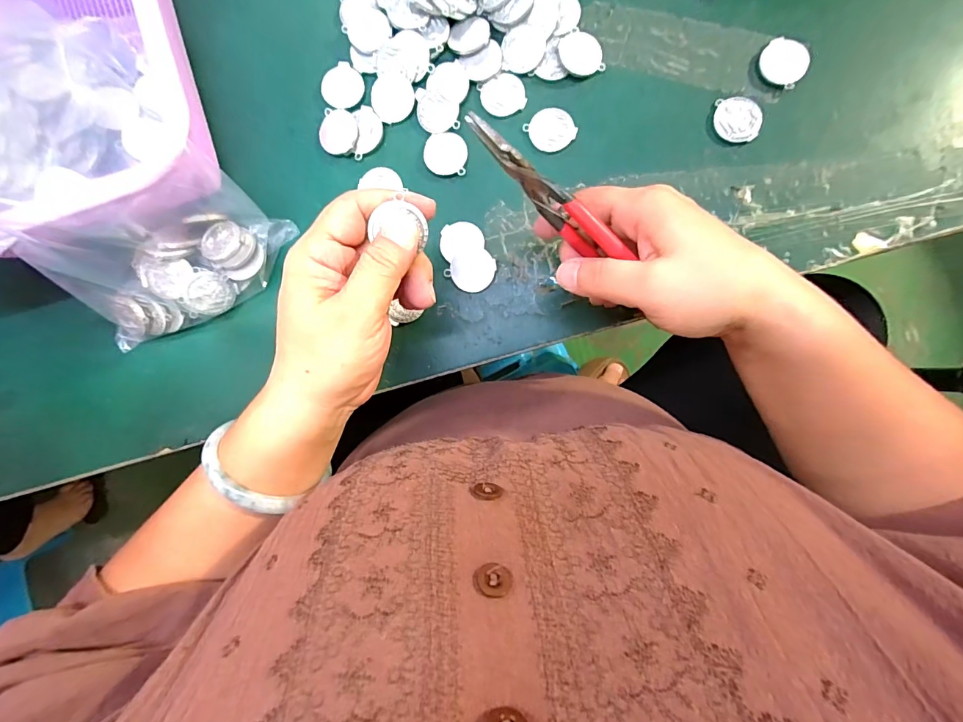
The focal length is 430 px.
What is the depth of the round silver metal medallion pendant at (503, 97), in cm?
29.3
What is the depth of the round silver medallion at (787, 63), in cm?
28.0
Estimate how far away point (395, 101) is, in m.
0.293
